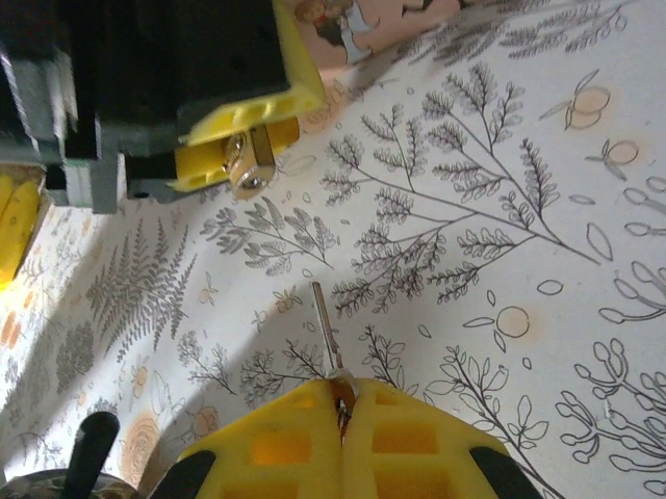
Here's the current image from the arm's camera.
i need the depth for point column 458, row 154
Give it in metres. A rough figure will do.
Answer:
0.14 metres
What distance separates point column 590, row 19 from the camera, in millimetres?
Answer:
127 millimetres
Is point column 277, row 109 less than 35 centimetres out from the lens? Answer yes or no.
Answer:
yes
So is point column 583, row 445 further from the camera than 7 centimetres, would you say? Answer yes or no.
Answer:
yes
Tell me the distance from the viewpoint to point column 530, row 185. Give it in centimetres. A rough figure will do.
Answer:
12 centimetres
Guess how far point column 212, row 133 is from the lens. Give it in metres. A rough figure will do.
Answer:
0.13 metres
